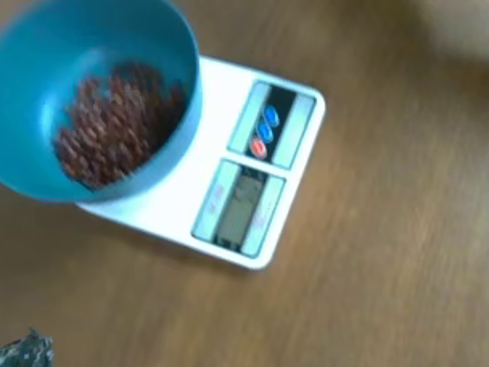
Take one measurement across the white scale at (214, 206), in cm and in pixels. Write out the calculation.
Physical span ~ 15.3 cm
Edge pixels: (174, 241), (235, 66)
Span in pixels = sqrt((235 - 174)**2 + (241 - 66)**2) = 185 px
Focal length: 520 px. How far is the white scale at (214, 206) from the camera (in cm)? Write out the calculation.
Distance = focal length * physical span / span in pixels = 520 * 15.3 / 185 = 43.0 cm
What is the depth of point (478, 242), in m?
0.39
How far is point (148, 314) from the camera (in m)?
0.40
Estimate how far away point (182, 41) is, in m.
0.39
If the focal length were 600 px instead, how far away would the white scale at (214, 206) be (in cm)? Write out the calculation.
Distance = focal length * physical span / span in pixels = 600 * 15.3 / 185 = 49.6 cm
